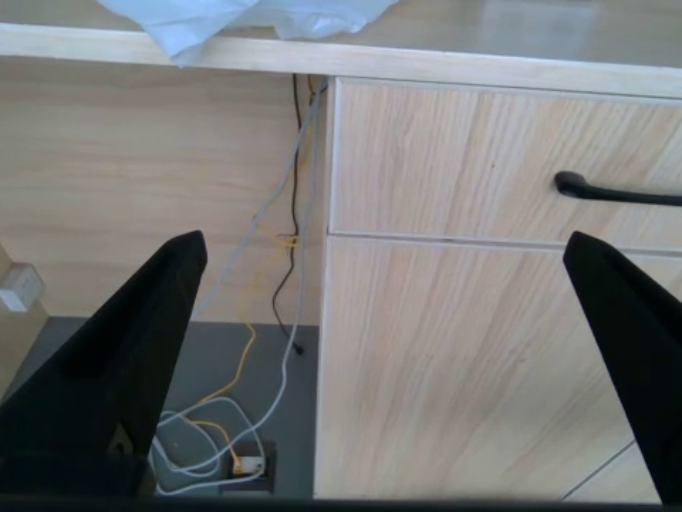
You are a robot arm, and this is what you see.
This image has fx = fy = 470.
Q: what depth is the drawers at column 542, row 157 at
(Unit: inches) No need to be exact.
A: 11 in
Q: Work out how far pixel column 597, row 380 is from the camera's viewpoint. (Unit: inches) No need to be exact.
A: 18 in
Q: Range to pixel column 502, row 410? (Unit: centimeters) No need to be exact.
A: 50 cm
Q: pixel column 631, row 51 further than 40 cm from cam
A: no
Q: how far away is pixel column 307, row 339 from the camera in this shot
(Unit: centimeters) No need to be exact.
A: 110 cm
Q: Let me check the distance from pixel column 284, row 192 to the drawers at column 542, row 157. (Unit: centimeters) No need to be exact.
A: 63 cm
